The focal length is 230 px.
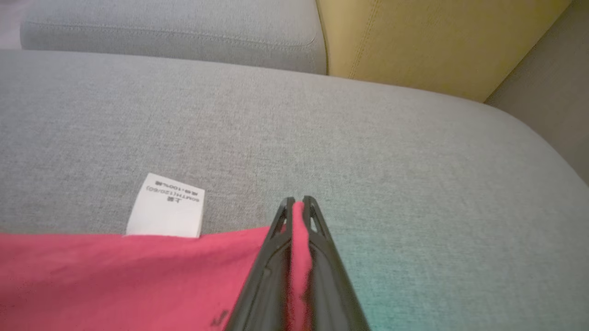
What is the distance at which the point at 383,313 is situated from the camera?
4.60 inches

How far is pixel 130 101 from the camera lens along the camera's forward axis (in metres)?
0.18

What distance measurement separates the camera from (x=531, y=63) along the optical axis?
35.2 centimetres

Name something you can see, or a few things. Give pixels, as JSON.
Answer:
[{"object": "white care label", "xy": [167, 212]}]

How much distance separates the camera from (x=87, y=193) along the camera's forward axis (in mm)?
129

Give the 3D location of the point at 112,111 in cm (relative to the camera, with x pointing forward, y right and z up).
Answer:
(17.2, -14.1, 5.7)

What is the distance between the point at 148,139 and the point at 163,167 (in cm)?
3.0

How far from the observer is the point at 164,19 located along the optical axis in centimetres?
36.3

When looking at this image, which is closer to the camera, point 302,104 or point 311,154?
point 311,154

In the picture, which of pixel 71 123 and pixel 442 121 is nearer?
pixel 71 123

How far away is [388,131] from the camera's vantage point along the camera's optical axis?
209 mm

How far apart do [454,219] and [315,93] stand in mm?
166

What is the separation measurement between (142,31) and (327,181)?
0.42 m

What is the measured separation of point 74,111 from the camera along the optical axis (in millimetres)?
168

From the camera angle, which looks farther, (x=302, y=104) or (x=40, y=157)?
(x=302, y=104)

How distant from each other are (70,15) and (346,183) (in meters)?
0.53

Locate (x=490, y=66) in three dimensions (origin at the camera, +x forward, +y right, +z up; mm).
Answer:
(361, 323, 195)

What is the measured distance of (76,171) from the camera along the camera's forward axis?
0.14 m
